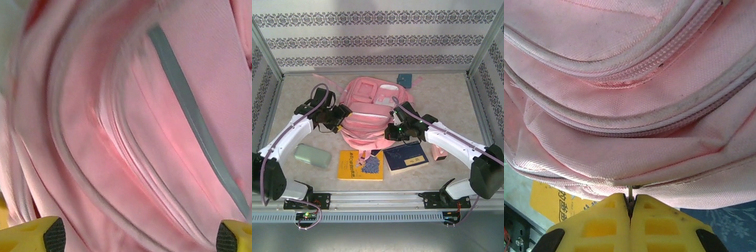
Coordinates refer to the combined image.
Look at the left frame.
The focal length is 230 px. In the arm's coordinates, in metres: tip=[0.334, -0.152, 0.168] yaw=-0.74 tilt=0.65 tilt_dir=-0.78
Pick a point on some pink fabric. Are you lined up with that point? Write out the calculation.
Pink fabric: at (131, 119)
Where the gripper would land if lowered straight down: (64, 150)
Error right in the image ~ 0.044 m
Error up in the image ~ 0.016 m
Image right, in the arm's axes = (cos(yaw), sin(yaw)) = (cos(-0.74), sin(-0.74)) = (0.738, -0.674)
Image up, in the arm's axes = (-sin(yaw), cos(yaw)) = (0.674, 0.738)
Move = error right * image right + error up * image up = 0.044 * (0.738, -0.674) + 0.016 * (0.674, 0.738) = (0.043, -0.018) m
Target = tip + move = (0.334, -0.152) + (0.043, -0.018) = (0.377, -0.170) m
Distance to move = sqrt(0.043**2 + (-0.018)**2) = 0.047 m
Lined up (within 0.02 m)? 0.047 >= 0.02, so no
